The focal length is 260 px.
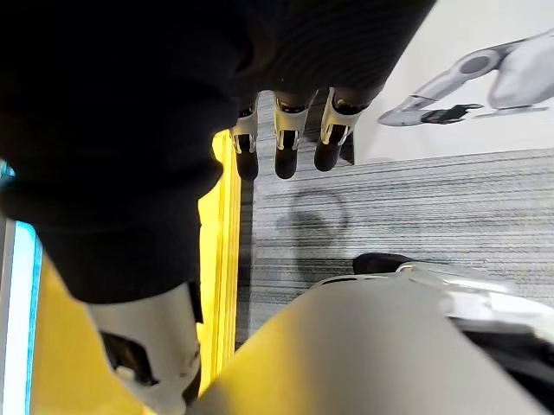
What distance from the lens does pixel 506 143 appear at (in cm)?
44.2

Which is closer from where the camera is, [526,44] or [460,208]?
[526,44]

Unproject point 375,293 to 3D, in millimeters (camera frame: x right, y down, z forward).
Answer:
(40, 29, 98)

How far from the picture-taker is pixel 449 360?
6.8cm

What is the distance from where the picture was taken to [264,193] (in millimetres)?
656

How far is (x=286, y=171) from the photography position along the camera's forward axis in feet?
0.658

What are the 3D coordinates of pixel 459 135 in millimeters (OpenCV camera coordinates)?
(304, -129, 412)

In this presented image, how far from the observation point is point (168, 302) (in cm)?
6.5

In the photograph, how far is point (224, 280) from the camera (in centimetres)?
45.9

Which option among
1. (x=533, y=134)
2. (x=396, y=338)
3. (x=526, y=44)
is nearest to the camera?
(x=396, y=338)

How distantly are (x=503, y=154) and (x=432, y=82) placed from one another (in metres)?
0.321

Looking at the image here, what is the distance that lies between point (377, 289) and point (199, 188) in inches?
3.03

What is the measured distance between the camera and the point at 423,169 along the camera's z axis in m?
0.530

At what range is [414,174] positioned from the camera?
0.538m

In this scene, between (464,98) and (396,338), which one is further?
(464,98)

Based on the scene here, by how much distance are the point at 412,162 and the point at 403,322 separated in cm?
53.5

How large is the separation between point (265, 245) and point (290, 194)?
140 millimetres

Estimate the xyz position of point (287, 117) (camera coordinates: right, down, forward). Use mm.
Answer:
(11, -59, 153)

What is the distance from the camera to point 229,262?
0.474 meters

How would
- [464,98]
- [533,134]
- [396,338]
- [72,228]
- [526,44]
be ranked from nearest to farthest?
[72,228]
[396,338]
[526,44]
[464,98]
[533,134]

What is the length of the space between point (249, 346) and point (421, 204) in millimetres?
546

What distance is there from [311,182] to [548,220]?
0.439 m
